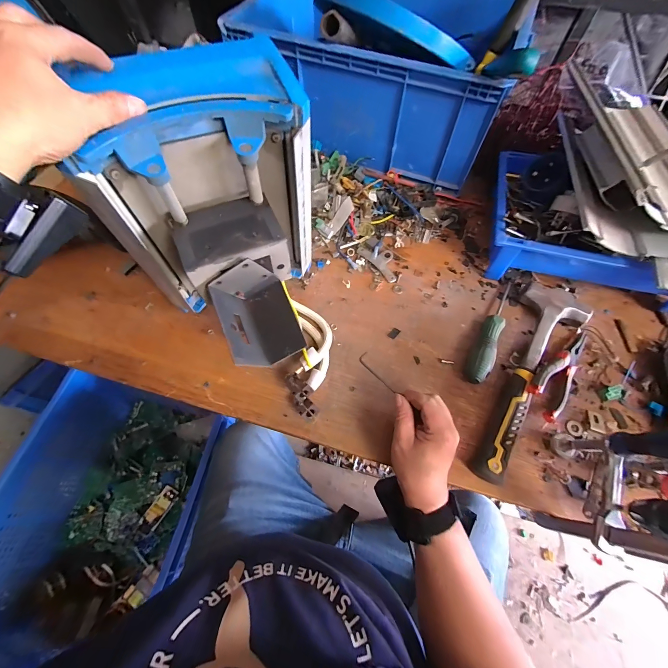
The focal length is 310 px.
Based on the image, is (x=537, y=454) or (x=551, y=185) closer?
(x=537, y=454)

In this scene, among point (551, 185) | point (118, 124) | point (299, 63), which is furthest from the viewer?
point (299, 63)

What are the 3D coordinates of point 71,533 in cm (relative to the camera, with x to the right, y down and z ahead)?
(-65.2, 49.6, 76.3)

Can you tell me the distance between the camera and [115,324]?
47.3 centimetres

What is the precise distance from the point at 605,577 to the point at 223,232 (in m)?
1.265

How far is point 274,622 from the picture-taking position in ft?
0.879

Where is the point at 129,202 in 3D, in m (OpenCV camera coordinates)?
(-0.199, -0.128, 0.299)

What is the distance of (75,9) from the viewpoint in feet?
3.094

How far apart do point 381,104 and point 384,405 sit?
1.586 ft

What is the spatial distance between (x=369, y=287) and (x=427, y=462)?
0.275 m

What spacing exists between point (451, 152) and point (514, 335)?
1.061 ft

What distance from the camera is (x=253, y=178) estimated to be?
312 millimetres

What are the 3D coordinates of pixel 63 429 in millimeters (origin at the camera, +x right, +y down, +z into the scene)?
(-688, 243, 782)

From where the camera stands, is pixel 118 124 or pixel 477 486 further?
pixel 477 486

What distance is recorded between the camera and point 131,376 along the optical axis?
43.1 centimetres

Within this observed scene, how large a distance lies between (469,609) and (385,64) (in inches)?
27.04

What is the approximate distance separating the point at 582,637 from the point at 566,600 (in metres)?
0.073

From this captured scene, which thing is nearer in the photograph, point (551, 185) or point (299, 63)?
point (551, 185)

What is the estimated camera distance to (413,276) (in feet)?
1.663

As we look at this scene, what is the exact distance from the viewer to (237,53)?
294mm

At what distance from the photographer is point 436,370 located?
1.439 ft

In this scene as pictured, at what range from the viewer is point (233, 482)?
514 millimetres

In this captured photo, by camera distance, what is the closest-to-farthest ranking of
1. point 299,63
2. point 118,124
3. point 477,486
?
point 118,124 < point 477,486 < point 299,63
